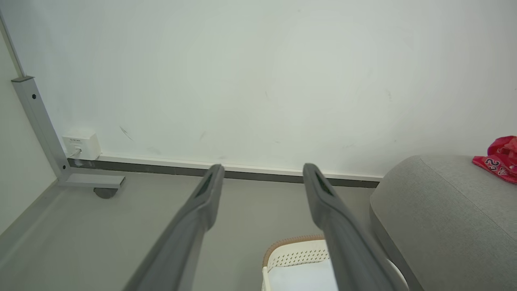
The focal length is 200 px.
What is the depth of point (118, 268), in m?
0.495
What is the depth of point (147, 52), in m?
0.568
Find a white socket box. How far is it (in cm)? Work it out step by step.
Pixel: (81, 146)
Edge pixels: (77, 130), (86, 159)
Apparent size = sqrt((86 - 77)^2 + (159 - 130)^2) = 30 px
True size ≈ 10.5 cm
Distance = focal length * true size / apparent size = 200 * 10.5 / 30 = 70.0 cm
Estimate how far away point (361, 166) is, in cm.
87.8
